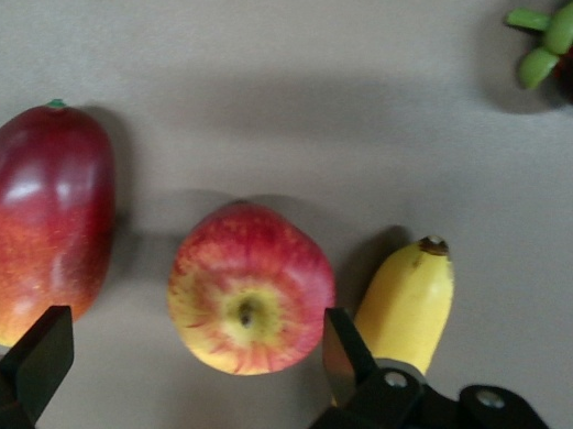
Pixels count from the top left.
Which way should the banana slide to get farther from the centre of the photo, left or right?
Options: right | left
right

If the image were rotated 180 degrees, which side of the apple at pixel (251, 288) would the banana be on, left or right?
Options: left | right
left

